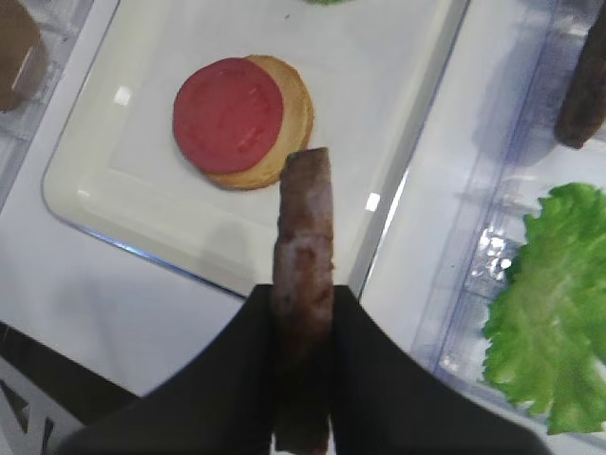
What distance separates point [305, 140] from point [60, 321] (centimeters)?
22.8 centimetres
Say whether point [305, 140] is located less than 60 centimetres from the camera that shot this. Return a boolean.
true
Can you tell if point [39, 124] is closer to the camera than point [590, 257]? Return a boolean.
false
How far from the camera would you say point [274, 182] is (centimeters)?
32.7 centimetres
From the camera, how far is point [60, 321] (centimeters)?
35.4 centimetres
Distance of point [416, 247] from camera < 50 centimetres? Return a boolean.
true
